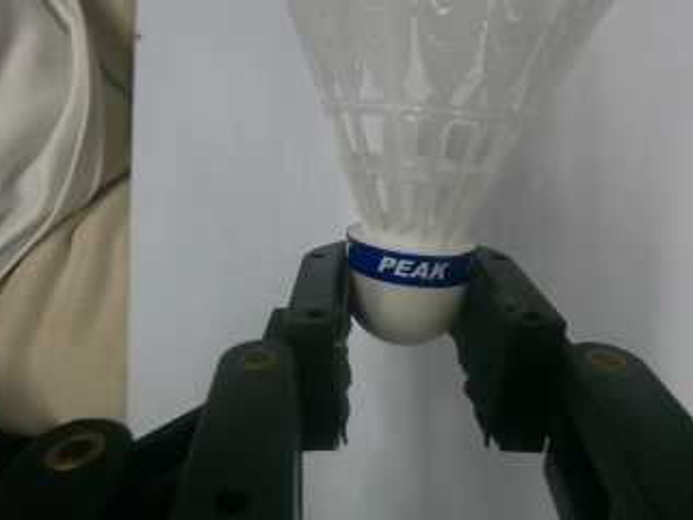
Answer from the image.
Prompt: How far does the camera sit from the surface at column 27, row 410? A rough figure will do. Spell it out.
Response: twenty-three centimetres

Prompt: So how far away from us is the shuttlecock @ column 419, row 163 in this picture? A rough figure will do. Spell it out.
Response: six centimetres

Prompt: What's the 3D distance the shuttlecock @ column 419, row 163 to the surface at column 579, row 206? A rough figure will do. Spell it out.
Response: thirteen centimetres

